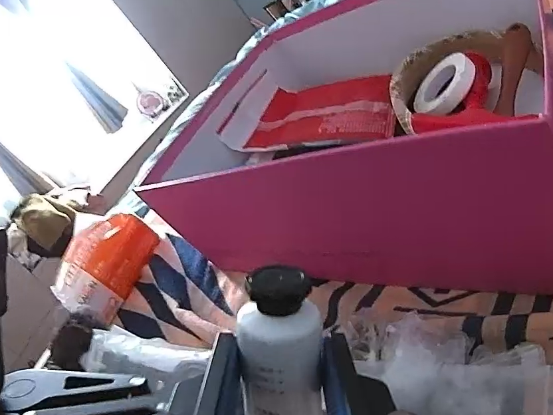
To focus on the red packet near (328, 119) instead of the black cap near (278, 285), should a photographer set the lens farther or nearer? Farther
Suppose someone stood far beyond both objects, looking straight back toward the camera. Which would be farther from them, the black cap near (278, 285) or the red packet near (328, 119)? The black cap
In a top-to-bottom list of what's in the photo, would the red packet near (328, 119) be placed ahead of the black cap near (278, 285)? Yes
